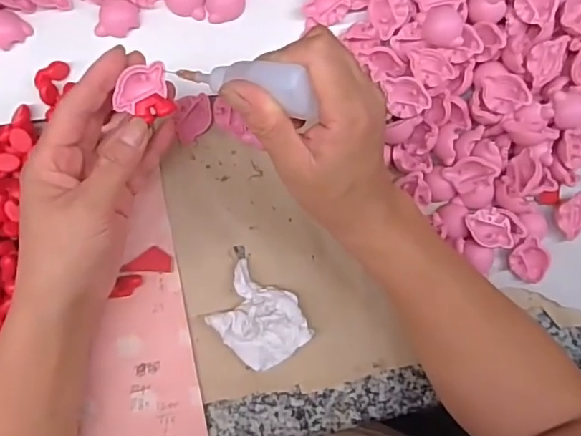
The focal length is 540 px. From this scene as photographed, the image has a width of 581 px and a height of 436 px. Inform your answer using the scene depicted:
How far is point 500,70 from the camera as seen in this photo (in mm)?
404

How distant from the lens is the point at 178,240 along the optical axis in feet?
1.30

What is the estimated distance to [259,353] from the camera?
0.39 metres

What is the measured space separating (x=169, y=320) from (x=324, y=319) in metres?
0.11

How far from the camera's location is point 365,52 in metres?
0.40

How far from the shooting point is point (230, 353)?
39.2cm

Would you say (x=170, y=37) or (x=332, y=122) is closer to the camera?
(x=332, y=122)

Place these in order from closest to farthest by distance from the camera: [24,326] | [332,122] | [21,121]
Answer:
[332,122], [24,326], [21,121]

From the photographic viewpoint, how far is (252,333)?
383mm

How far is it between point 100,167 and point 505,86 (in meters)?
0.29

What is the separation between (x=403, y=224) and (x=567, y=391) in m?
0.15

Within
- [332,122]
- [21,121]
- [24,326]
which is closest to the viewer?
[332,122]

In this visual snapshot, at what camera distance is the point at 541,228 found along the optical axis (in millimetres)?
409

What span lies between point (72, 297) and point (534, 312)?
330 millimetres

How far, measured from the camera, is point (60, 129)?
30.4 centimetres

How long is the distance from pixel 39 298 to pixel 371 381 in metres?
0.23

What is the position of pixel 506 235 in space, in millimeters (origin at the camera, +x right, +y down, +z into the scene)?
(159, 13, 399)

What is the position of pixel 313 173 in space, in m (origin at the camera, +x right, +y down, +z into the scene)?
(0.012, -0.024, 0.291)

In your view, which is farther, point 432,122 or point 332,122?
point 432,122

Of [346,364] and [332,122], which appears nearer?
[332,122]

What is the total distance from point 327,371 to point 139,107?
0.23 meters

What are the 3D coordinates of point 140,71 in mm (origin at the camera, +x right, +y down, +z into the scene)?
(-90, -88, 322)

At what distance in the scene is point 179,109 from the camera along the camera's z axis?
390 millimetres
